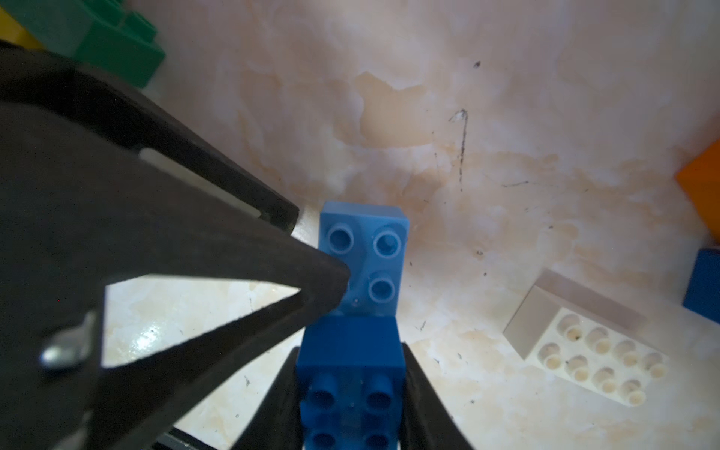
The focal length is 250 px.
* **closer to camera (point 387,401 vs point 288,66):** point 387,401
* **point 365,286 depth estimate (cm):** 9
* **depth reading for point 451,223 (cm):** 13
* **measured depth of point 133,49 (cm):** 10
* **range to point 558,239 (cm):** 13
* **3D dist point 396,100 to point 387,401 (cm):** 11
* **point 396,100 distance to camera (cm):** 11
